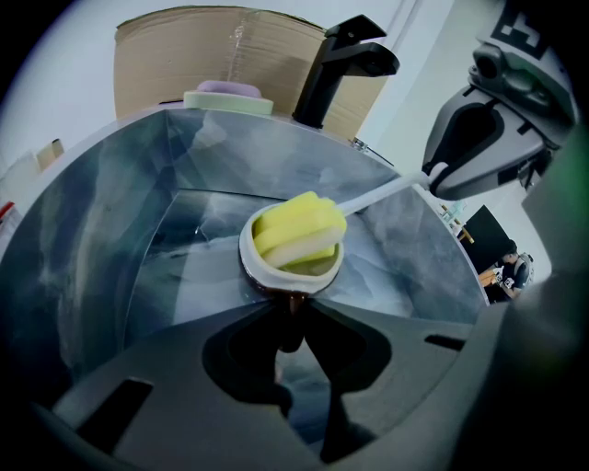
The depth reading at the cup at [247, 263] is 11.1 cm.
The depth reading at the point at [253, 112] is 14.7 cm.
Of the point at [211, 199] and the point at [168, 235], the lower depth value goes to the point at [168, 235].
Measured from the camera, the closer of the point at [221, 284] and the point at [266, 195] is the point at [221, 284].
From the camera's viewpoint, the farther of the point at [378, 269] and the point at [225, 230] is the point at [378, 269].
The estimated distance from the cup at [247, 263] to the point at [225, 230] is 9.5 cm.
